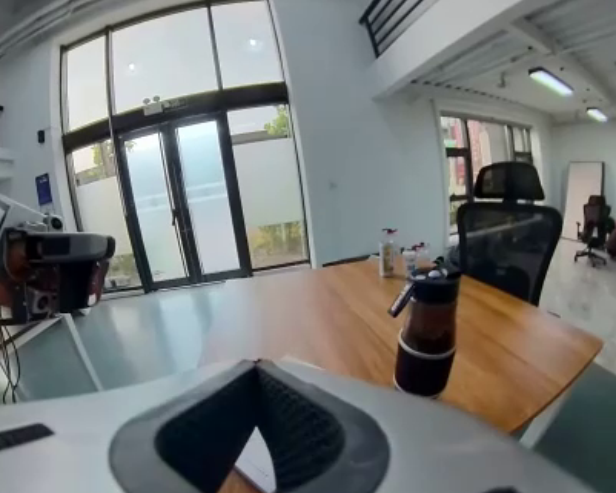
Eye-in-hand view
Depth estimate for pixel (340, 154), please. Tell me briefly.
Approximately 10.2 feet.
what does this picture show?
a wooden table with a dark bottle and a couple of smaller bottles on it, seen from a gripper in a bright room with tall glass doors.
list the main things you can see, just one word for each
table, bottles, chairs, doors, windows, gripper, railing, lights
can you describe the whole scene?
it's a bright, high-ceilinged room with white walls and big dark-framed glass doors at the back. a wooden table holds a dark bottle with a strap and some smaller bottles, with a black mesh office chair next to it. part of the gripper fills the bottom of the view, and another black chair sits further back on the right.
